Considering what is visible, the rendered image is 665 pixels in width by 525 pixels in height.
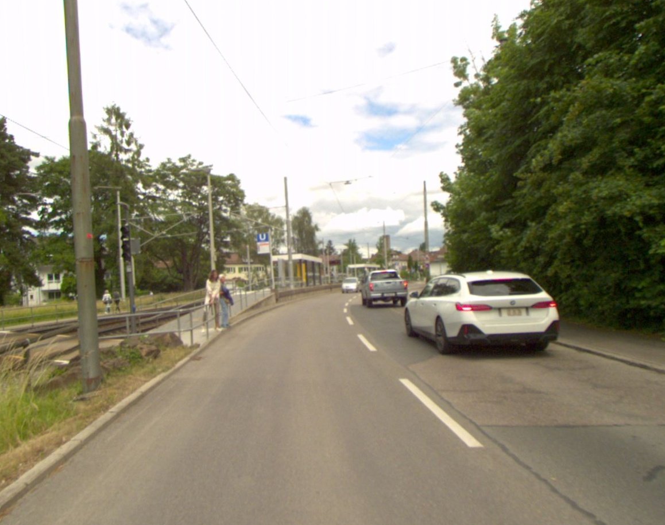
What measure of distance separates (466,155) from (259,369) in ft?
47.0

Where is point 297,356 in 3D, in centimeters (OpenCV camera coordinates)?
(-78, 196, 1070)

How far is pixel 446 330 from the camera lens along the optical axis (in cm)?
964

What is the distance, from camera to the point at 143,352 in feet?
28.3

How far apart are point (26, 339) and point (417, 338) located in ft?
46.9

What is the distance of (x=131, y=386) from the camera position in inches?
285

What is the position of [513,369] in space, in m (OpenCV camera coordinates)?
(2.91, 1.78, 8.95)

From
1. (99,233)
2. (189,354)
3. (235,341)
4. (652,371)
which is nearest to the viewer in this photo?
(652,371)

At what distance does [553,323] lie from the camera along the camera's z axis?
27.6 ft

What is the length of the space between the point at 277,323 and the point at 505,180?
9.02 meters

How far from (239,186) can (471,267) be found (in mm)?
41855

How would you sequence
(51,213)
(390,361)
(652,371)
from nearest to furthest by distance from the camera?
(652,371) < (390,361) < (51,213)

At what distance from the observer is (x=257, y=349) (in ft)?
39.8

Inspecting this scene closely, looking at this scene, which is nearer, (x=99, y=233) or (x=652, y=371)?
(x=652, y=371)

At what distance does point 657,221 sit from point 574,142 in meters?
2.07

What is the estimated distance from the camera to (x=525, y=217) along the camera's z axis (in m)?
14.8

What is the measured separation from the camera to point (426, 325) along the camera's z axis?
1096cm

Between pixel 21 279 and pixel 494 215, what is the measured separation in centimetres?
3984

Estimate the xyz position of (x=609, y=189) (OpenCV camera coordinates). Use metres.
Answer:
(5.11, -1.34, 10.52)

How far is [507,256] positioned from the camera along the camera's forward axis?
17.5 metres

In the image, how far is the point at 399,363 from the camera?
9.76 m

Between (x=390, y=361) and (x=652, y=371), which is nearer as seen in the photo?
(x=652, y=371)

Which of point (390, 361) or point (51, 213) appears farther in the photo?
point (51, 213)
